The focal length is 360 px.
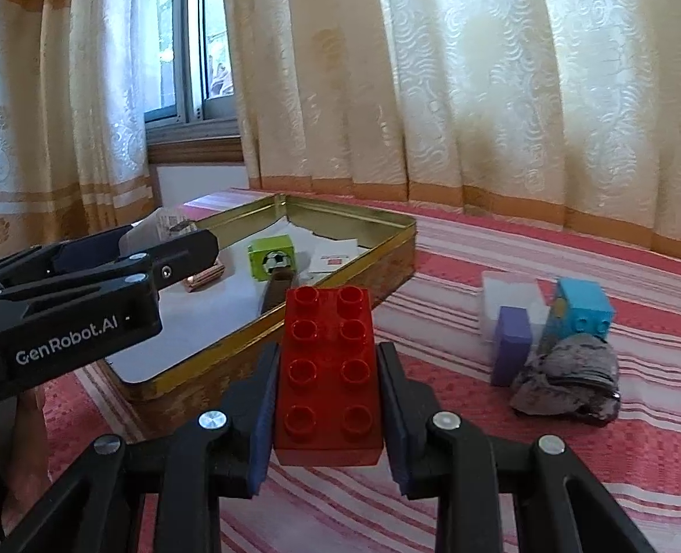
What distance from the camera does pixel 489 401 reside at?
0.639ft

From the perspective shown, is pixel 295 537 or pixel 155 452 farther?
pixel 295 537

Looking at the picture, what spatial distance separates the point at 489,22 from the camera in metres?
0.363

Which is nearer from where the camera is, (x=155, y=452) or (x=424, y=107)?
(x=155, y=452)

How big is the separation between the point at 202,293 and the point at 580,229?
1.642ft

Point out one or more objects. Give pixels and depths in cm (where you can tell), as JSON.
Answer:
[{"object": "red studded brick", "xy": [328, 372], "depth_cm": 10.5}, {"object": "clear white box", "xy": [511, 302]}, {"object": "purple block", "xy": [514, 343], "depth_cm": 19.0}, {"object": "cyan block", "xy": [583, 308], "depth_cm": 16.8}]

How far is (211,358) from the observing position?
171 mm

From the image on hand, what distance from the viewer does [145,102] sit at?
2.688 feet

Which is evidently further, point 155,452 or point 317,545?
point 317,545

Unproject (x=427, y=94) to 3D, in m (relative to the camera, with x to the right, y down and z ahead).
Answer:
(0.123, -0.251, 0.439)

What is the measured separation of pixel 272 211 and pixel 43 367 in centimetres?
38.0

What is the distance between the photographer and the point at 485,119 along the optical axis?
17.61 inches

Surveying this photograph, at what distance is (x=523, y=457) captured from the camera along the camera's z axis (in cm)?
6.8

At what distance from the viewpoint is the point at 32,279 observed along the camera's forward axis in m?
0.129

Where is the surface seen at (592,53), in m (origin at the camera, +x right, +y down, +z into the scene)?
(0.338, -0.286, 0.311)

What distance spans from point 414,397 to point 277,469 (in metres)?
0.112

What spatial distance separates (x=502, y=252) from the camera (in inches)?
15.26

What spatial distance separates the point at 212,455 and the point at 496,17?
1.745ft
